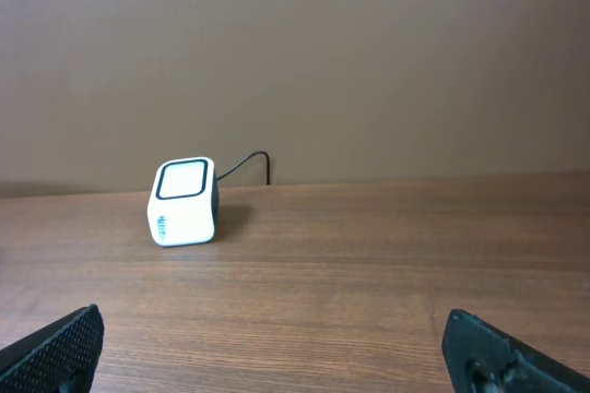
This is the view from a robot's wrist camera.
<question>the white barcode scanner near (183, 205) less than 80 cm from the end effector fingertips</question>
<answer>Yes.</answer>
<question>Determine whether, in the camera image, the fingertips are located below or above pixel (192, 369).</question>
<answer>Above.</answer>
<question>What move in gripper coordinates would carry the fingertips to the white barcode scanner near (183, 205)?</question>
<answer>Left: 12.4 cm, then down: 14.0 cm, then forward: 35.8 cm.</answer>
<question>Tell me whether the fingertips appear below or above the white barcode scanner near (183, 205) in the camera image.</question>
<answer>Below.</answer>
